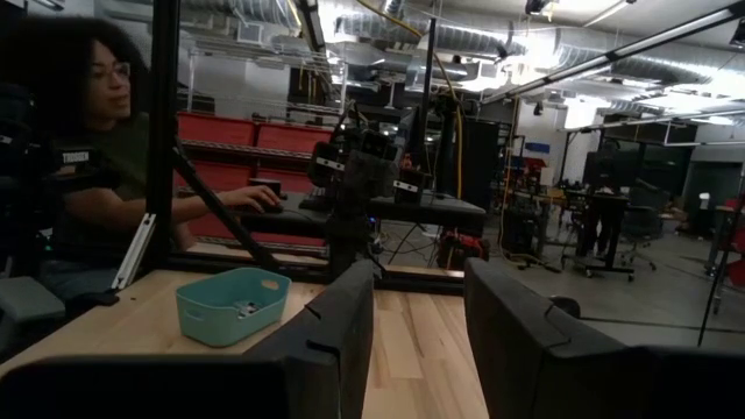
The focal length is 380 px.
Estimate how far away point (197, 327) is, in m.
0.476
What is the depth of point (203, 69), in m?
4.515
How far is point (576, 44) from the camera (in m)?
3.896
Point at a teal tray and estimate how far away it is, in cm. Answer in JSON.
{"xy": [226, 296], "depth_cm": 58.7}
